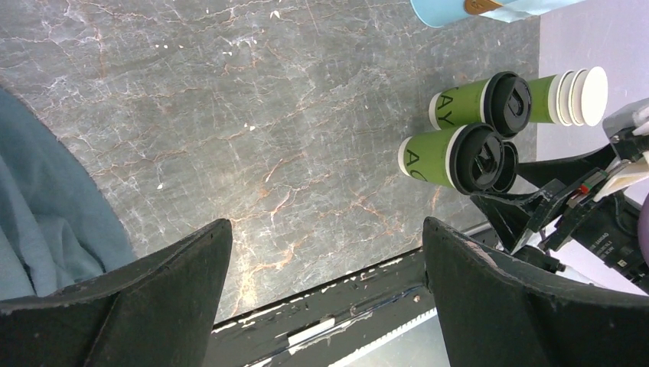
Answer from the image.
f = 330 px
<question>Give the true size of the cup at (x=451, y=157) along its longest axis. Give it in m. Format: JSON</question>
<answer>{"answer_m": 0.131}</answer>
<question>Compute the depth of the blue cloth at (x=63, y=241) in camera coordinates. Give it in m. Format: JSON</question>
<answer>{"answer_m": 0.243}</answer>
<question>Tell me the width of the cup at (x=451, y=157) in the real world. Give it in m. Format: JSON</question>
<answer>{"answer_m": 0.078}</answer>
